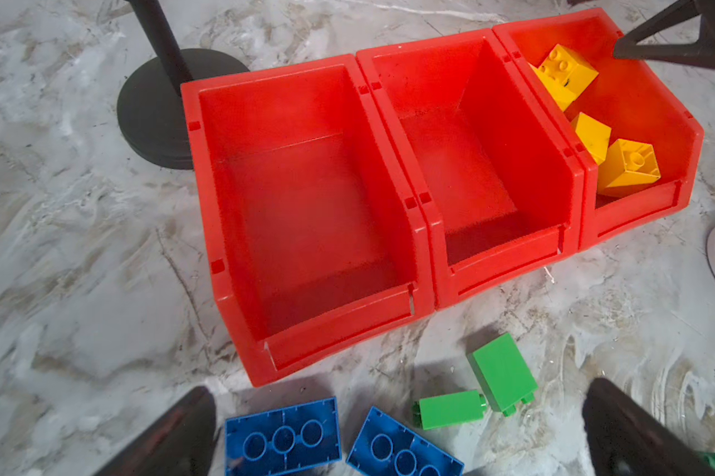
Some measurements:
To set a cup down right next to the black round-based stand @ 151,115, which side of the image should it go on, left or right?
1) left
2) right
1
A curtain is lowered over the photo from its top edge. Which of the blue lego @ 392,456 or the green lego @ 500,367 gets covered first?
1) the green lego
2) the blue lego
1
Sweeping sideways from the photo's centre, which direction gets you to the green lego @ 500,367 before you hit the edge, left or right?
1) left
2) right
2
Does a push to the left in the image carry the blue lego @ 392,456 away from or toward the green lego @ 500,367?
1) away from
2) toward
1
